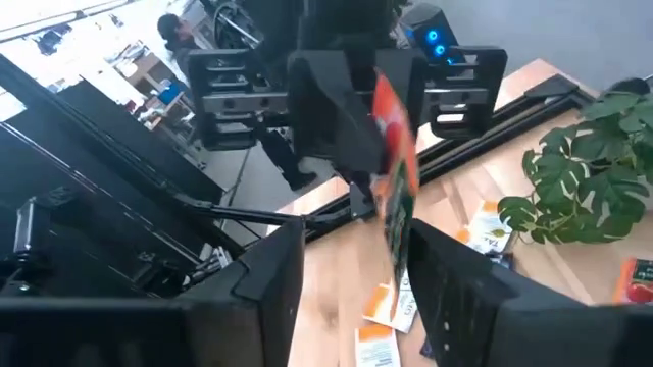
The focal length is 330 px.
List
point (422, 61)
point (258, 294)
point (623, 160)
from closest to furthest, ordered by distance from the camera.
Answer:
point (258, 294), point (422, 61), point (623, 160)

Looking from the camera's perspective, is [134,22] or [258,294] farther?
[134,22]

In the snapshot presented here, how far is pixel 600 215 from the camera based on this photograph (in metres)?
0.334

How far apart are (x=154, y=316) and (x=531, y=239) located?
49.3 cm

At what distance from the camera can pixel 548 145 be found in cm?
39.7

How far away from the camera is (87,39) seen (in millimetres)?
4294

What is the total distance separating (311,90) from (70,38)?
5.464m

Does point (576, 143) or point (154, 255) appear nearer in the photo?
point (576, 143)

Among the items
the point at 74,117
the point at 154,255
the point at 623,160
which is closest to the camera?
the point at 623,160

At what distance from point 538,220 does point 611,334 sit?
1.379 ft

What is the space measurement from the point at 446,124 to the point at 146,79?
17.840ft

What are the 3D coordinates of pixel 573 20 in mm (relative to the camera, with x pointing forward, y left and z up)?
(1812, -1392, 899)

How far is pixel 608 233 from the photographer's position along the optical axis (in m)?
0.328

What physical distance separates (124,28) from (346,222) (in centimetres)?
532.0

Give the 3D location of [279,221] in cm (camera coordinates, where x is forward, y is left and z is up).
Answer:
(71.2, 9.6, -8.4)

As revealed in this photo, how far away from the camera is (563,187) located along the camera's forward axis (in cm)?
35.6

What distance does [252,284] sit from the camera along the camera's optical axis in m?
0.063

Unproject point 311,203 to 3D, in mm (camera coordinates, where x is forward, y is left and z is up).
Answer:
(847, 30, -53)

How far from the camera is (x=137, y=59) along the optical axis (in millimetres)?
4671

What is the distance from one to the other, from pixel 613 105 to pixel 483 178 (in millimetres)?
235

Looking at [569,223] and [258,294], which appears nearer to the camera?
[258,294]

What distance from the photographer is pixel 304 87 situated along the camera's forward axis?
0.538 feet

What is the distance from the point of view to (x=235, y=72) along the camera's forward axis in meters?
0.185
